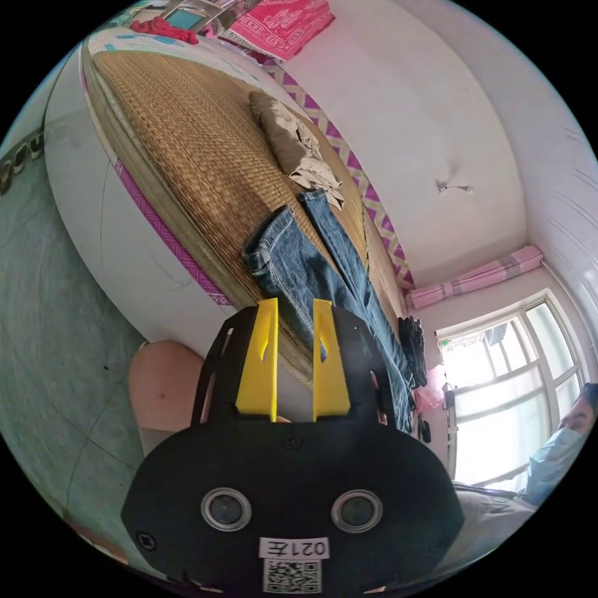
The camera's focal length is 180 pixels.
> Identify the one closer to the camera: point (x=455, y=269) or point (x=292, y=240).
point (x=292, y=240)
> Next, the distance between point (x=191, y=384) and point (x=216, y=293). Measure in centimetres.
approximately 23.2 cm
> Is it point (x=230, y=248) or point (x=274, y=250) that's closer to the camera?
point (x=230, y=248)
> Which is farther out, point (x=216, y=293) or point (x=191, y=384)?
point (x=191, y=384)
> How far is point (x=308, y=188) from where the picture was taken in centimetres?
approximately 49.7 cm
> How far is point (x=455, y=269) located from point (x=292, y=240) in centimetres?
approximately 321.9 cm
